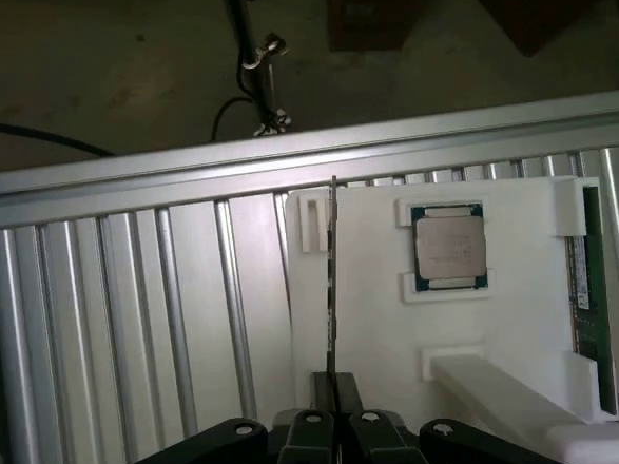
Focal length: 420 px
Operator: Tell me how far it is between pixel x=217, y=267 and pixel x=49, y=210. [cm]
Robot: 11.8 cm.
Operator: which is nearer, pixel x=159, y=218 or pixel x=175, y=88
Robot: Pixel x=159, y=218.
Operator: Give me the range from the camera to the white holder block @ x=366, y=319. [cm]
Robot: 26.4 cm.
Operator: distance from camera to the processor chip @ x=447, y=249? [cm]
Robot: 25.5 cm.
